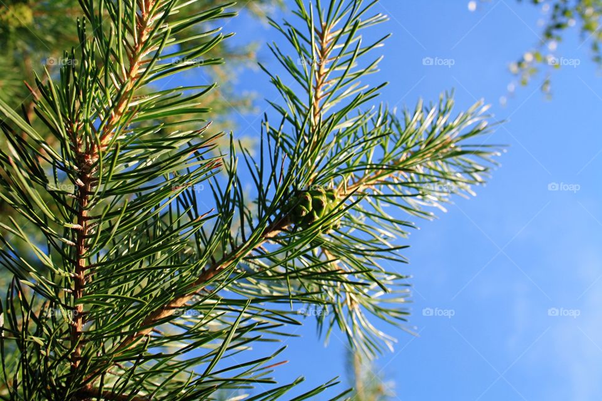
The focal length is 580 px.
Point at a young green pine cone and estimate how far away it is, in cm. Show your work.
Location: (313, 207)
Edges: (288, 212), (340, 200)
Span in the image = √((340 − 288)² + (212 − 200)²) = 53 px
True span ≈ 3.0 cm
Distance from the camera = focal length × true span / span in the image = 580 × 3.0 / 53 = 32.8 cm
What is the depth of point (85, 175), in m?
0.276
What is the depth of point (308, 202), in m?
0.327
